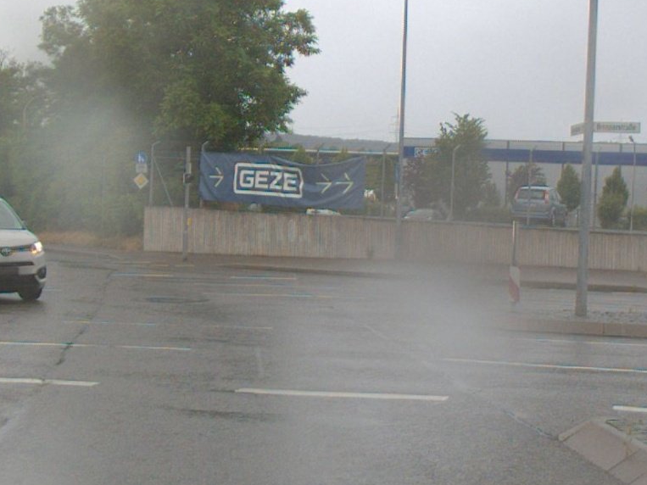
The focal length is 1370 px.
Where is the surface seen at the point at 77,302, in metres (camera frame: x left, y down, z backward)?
(4.06, 0.94, -22.51)

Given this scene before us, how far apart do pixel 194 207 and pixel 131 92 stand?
431 inches

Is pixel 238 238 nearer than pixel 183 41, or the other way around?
pixel 238 238

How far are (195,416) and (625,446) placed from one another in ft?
10.7

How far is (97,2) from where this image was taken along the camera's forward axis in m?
52.7

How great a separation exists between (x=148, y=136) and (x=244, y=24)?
587 cm

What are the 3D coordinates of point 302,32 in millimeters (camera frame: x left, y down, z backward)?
(819, -7520, -51244)

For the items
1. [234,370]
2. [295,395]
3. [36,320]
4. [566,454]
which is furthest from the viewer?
[36,320]

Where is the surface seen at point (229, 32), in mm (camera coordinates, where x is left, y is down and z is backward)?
(3274, -6928, -47160)

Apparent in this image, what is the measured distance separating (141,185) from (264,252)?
254 inches

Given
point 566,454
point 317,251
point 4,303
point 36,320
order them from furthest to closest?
1. point 317,251
2. point 4,303
3. point 36,320
4. point 566,454

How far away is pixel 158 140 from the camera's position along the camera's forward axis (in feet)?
174

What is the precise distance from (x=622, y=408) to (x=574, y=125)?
33.9 feet

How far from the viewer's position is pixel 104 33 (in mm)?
51748

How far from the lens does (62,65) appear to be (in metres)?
65.3

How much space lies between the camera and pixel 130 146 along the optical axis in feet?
167

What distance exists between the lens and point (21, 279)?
2305cm

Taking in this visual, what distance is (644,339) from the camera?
17746 mm

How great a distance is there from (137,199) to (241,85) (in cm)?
548

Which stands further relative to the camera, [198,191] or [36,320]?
[198,191]

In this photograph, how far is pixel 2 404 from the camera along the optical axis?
10771 mm

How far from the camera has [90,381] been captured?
480 inches

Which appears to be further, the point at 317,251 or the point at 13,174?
the point at 13,174
